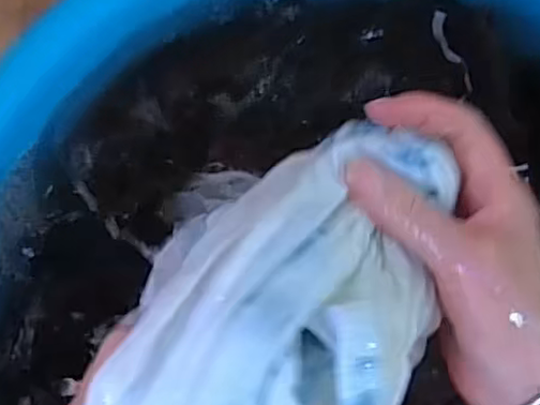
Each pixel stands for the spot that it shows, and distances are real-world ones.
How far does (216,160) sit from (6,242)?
0.447 feet

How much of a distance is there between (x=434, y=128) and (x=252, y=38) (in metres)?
0.171

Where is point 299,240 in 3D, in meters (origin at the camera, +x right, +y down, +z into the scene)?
(0.011, 0.014, 0.250)

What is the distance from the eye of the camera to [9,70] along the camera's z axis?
41.9 cm

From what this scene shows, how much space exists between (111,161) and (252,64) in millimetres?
103

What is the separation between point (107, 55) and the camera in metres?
0.436

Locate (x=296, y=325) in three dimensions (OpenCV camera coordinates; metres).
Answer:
(0.009, 0.041, 0.228)

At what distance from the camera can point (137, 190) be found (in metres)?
0.417

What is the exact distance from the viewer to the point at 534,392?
0.260 metres

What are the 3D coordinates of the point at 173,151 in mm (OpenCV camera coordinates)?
(-57, -30, 423)

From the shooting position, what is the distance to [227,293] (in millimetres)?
236

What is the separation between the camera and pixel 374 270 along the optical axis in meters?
0.266

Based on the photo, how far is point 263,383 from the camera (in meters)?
0.220

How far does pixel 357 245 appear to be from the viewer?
26.2cm

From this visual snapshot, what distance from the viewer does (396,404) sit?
244 mm

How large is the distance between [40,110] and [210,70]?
0.105 metres

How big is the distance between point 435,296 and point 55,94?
0.897ft
